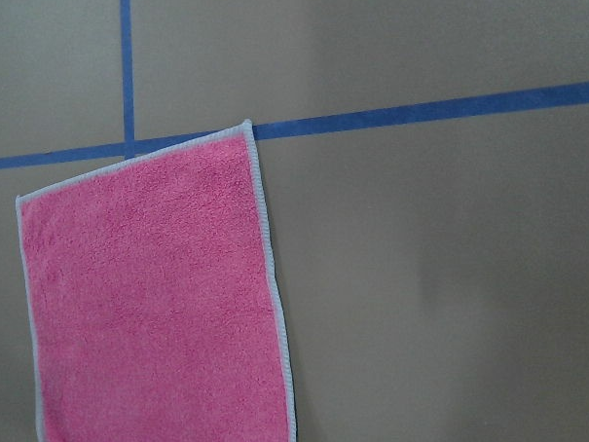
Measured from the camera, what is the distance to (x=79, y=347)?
0.359 m

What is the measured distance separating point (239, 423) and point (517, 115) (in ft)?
0.814

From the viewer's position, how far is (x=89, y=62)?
1.178ft

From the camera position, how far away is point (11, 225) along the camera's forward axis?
401 millimetres

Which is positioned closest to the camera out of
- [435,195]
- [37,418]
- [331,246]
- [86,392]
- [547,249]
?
[547,249]

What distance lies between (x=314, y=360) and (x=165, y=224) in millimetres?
143

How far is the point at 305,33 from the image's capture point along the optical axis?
27.8cm

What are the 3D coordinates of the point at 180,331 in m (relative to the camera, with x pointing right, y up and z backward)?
(-0.080, -0.078, -0.315)

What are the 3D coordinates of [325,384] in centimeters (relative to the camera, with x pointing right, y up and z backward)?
(1.9, -9.9, -27.3)

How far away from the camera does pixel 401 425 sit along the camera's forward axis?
25.3 cm

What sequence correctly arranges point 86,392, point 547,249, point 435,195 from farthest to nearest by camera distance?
point 86,392 > point 435,195 > point 547,249

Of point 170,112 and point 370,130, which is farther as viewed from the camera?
point 170,112

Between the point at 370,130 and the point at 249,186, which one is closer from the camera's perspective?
the point at 370,130

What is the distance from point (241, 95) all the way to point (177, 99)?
0.054 metres

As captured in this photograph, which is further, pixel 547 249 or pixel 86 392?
pixel 86 392

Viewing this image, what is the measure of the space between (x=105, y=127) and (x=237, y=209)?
5.51 inches

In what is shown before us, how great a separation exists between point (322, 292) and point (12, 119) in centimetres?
32.9

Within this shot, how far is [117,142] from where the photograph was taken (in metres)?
0.347

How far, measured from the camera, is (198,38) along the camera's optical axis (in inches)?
12.33

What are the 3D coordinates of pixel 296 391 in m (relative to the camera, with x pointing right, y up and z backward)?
(0.001, -0.107, -0.281)

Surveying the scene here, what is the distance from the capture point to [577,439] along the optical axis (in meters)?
0.217

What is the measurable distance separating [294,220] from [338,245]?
0.033 m

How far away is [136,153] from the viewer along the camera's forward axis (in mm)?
339
